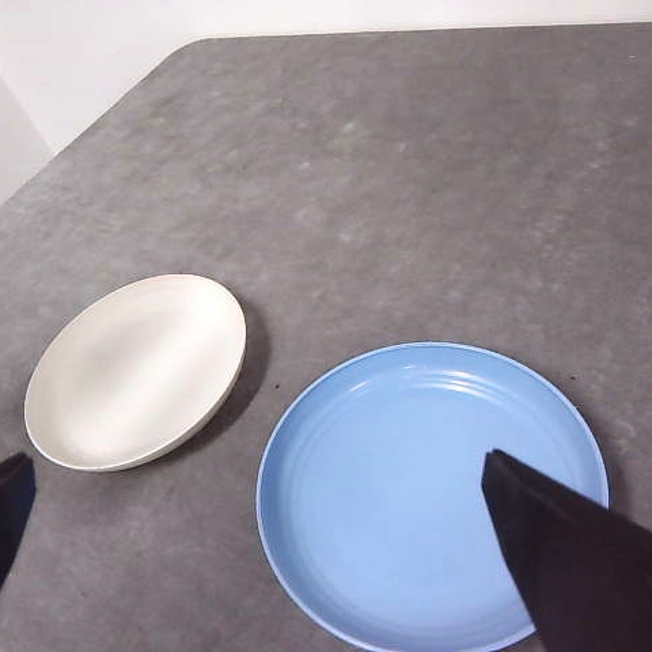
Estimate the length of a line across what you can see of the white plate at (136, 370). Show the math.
Real size ≈ 19.9 cm
Edge pixels: (32, 444), (240, 305)
Size in pixels = √((240 − 32)² + (444 − 305)²) = 250 px
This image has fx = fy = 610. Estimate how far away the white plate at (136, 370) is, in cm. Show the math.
Depth = focal length × real size ÷ size in pixels = 610 × 19.9 ÷ 250 = 48.6 cm
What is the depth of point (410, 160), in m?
0.598
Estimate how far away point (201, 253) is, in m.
0.618
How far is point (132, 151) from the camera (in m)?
0.809
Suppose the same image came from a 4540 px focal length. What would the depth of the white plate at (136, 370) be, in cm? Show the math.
Depth = focal length × real size ÷ size in pixels = 4540 × 19.9 ÷ 250 = 361.4 cm
